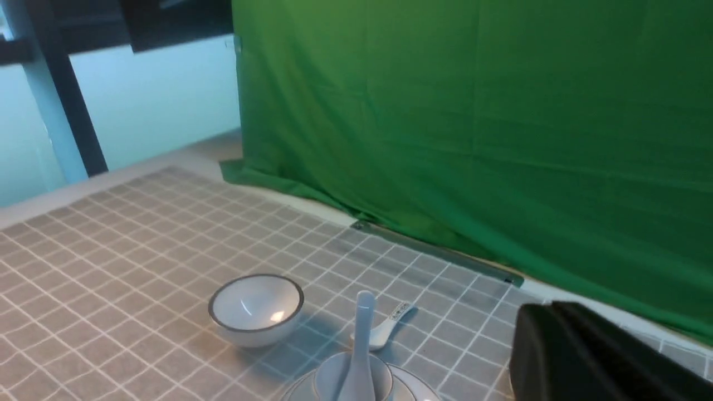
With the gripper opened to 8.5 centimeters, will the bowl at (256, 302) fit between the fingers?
No.
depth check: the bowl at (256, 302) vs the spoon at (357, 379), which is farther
The bowl.
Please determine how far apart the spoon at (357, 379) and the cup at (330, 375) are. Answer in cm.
2.9 centimeters.
